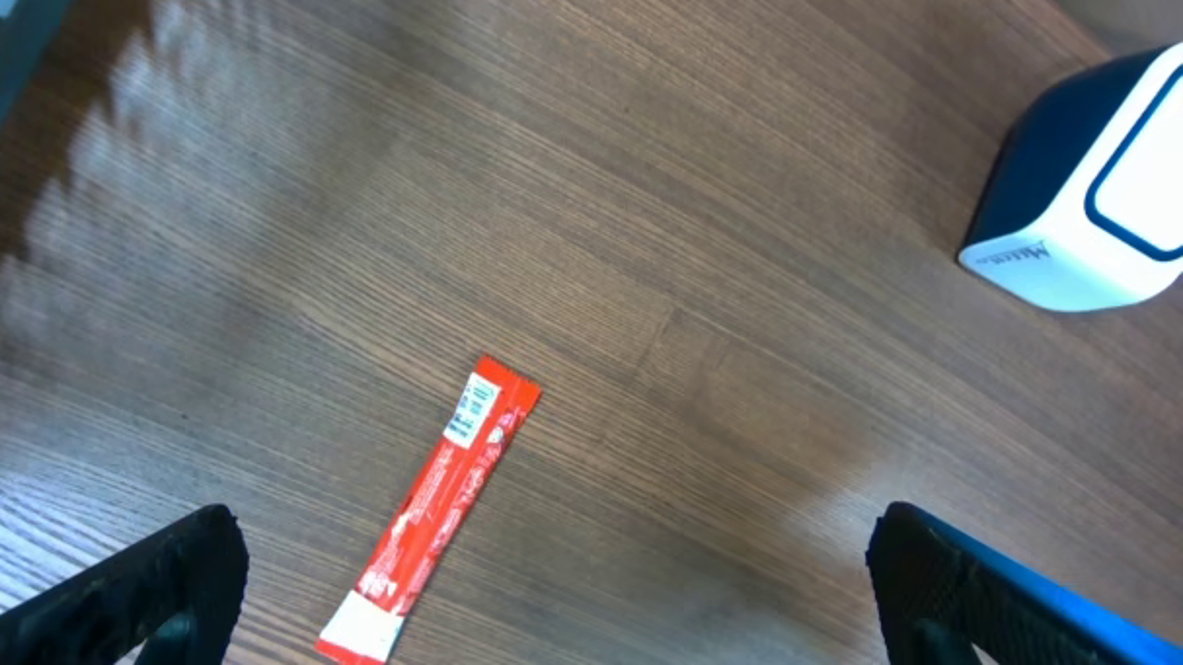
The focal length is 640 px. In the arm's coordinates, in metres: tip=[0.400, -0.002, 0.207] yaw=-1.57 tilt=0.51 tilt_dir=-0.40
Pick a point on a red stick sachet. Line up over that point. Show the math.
Red stick sachet: pixel (501, 394)
Going straight down, the gripper lands at: (462, 389)
Offset right in the picture ~ 0.019 m
Offset up in the picture ~ -0.003 m
Picture right, in the arm's axes = (cos(yaw), sin(yaw)) = (cos(-1.57), sin(-1.57)) = (0.001, -1.000)
Picture up, in the arm's axes = (-sin(yaw), cos(yaw)) = (1.000, 0.001)
Move = offset right * picture right + offset up * picture up = 0.019 * (0.001, -1.000) + (-0.003) * (1.000, 0.001) = (-0.003, -0.019) m
Target = tip + move = (0.400, -0.002) + (-0.003, -0.019) = (0.397, -0.021) m
Distance to move = sqrt((-0.003)**2 + (-0.019)**2) = 0.019 m
Lined up already (within 0.02 m)? 0.019 < 0.02, so yes
